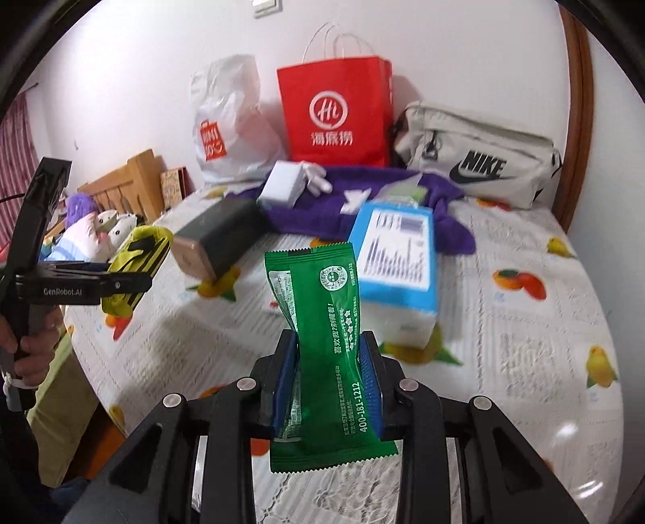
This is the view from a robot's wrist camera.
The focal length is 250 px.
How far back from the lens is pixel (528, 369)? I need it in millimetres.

167

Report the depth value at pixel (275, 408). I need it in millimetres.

67

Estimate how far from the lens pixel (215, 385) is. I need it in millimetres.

195

